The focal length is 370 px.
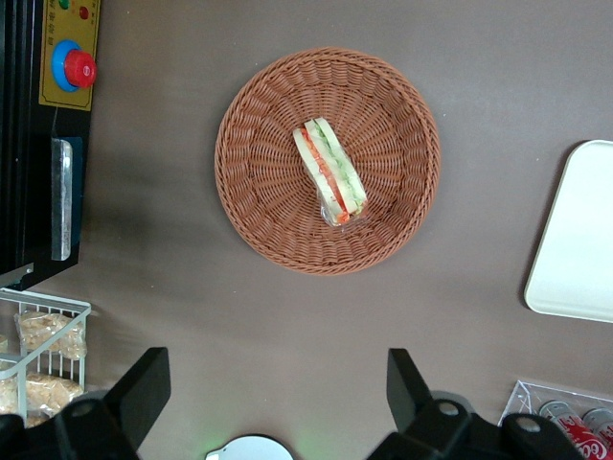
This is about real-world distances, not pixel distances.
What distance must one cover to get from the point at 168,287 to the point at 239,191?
214mm

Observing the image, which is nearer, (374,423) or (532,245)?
(532,245)

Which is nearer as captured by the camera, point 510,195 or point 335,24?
point 335,24

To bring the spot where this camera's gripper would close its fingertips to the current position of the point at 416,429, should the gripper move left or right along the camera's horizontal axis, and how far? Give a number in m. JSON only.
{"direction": "right", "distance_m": 0.040}

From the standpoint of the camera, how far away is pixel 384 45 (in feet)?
1.61

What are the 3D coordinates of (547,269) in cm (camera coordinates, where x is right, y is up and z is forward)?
(36.3, -5.3, 56.2)

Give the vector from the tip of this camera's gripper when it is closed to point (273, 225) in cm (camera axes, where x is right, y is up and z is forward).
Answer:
(-4.0, 6.6, 38.3)

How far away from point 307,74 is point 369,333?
40.5cm

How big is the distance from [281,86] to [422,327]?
427 mm

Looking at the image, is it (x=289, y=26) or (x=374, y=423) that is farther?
(x=374, y=423)

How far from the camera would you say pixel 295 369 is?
2.089 ft

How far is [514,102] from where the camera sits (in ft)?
1.65

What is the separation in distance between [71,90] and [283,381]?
0.53 meters

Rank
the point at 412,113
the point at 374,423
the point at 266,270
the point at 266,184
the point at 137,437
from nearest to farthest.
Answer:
the point at 137,437, the point at 412,113, the point at 266,184, the point at 266,270, the point at 374,423

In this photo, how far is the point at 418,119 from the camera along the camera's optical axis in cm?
46.6

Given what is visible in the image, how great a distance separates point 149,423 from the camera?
0.431 ft

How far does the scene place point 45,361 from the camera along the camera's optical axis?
0.64 meters

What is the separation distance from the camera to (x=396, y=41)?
0.49m

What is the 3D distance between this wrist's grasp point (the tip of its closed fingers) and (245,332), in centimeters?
47.9

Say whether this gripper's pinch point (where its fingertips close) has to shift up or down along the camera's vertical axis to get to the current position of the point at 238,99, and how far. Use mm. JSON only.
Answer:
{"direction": "up", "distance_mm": 225}

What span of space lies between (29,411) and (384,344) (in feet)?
2.03

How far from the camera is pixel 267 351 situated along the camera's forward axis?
62.9cm

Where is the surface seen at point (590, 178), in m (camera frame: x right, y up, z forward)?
(0.399, 0.080, 0.524)

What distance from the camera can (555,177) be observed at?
529mm

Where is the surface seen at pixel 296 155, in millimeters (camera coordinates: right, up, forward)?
(-18, 111, 521)

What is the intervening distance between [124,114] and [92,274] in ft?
0.86

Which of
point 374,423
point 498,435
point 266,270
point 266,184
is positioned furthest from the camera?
point 374,423
